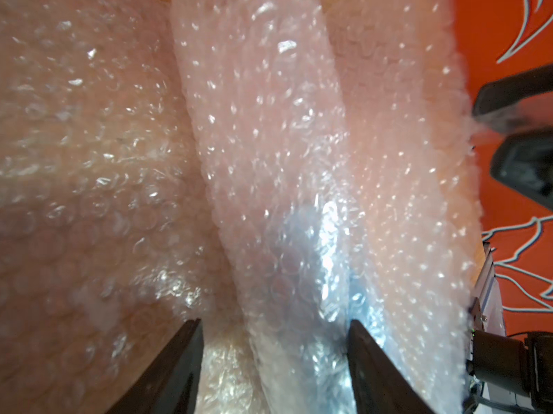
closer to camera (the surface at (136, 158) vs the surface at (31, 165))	The surface at (31, 165)
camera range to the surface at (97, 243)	9.2 centimetres
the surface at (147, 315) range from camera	10.1 centimetres
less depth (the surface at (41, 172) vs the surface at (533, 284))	The surface at (41, 172)
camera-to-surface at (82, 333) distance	8.7 centimetres
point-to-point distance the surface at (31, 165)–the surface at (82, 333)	6.0 centimetres
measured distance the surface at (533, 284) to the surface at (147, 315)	76.2 centimetres
